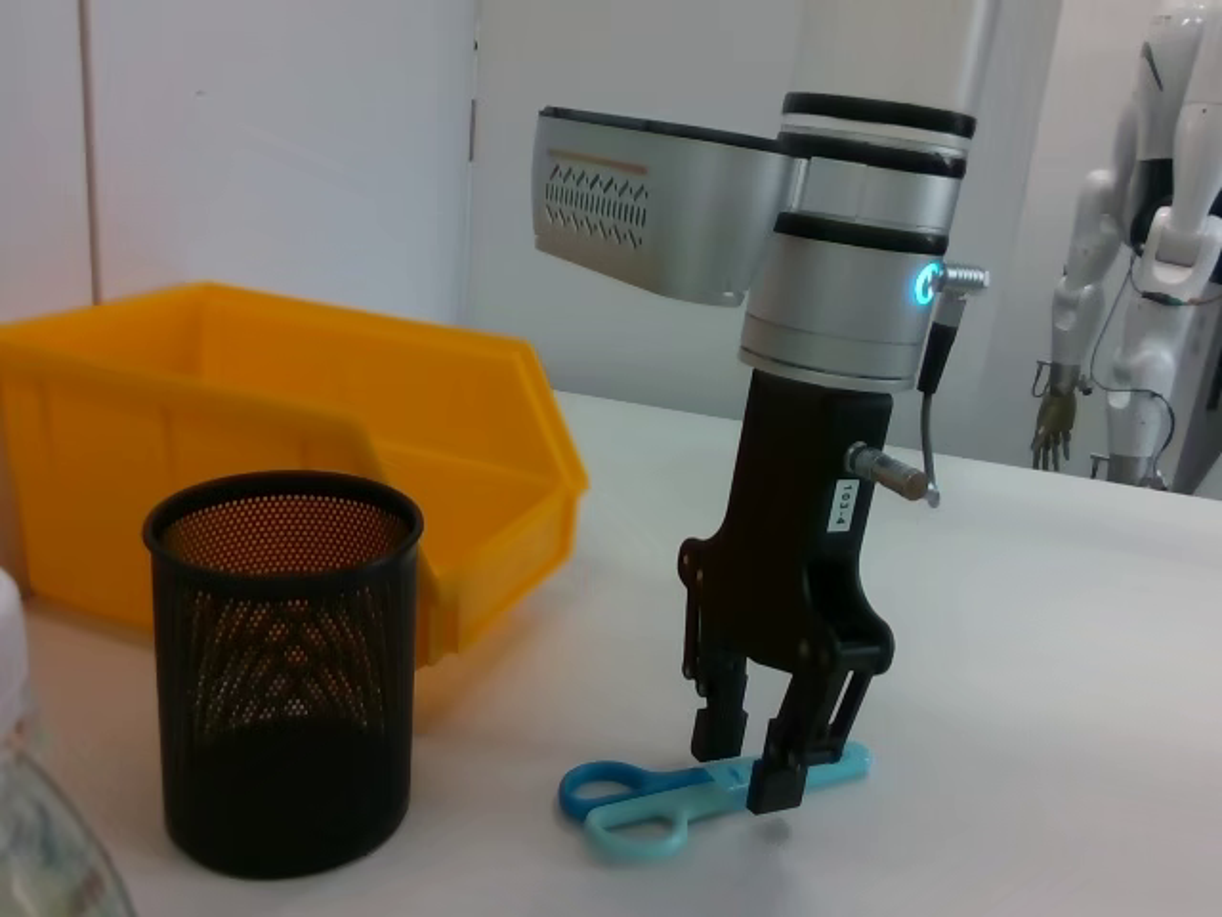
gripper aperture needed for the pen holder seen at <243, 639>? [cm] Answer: roughly 7.5 cm
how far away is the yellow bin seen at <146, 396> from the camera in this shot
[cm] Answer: Looks like 43.6 cm.
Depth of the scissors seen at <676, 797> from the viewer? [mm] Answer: Its depth is about 399 mm.
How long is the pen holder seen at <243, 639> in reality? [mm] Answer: Around 129 mm, longest side.
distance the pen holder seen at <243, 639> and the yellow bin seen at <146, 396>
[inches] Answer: I'd say 5.7 in.
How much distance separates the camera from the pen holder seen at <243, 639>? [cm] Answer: Approximately 33.1 cm.
